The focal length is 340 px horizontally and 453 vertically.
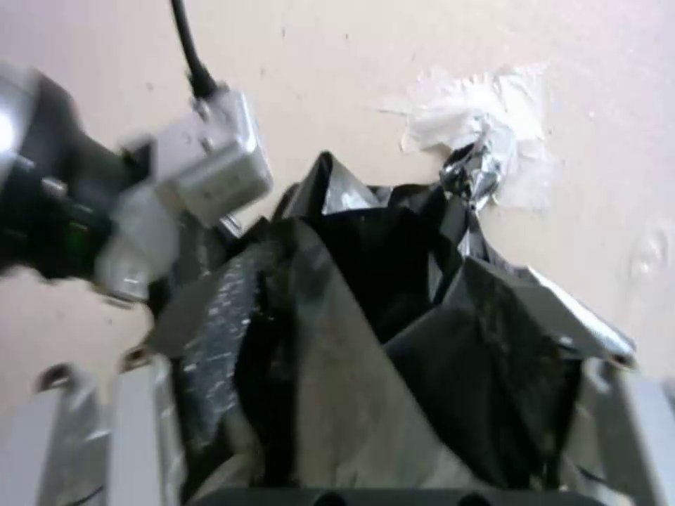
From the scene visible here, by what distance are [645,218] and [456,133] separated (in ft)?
0.455

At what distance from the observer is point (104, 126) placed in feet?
1.250

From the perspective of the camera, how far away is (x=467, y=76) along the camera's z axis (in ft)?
0.914

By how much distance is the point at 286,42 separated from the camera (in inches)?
12.81

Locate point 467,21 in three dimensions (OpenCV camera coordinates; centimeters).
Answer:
(10.9, -14.5, 28.3)

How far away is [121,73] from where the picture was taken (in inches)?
14.92

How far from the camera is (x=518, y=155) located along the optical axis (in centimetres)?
26.3

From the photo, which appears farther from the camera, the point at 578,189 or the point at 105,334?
the point at 105,334

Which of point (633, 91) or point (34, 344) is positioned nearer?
point (633, 91)

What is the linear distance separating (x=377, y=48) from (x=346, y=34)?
3.1 centimetres

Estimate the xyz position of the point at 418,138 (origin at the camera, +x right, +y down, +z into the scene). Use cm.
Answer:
(6.8, -7.2, 28.5)

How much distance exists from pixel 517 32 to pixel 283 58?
204 millimetres

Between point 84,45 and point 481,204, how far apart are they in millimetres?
454

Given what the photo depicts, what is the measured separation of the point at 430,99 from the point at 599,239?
0.149 meters

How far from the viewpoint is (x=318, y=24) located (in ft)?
1.041

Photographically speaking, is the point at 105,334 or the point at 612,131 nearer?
the point at 612,131

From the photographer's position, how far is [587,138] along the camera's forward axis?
0.254 m

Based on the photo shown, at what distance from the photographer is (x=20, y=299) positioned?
0.395 metres

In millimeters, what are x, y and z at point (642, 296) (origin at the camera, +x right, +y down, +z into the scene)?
(215, 23, 237)

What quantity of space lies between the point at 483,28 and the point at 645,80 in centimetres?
11.9

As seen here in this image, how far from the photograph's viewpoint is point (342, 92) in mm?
306
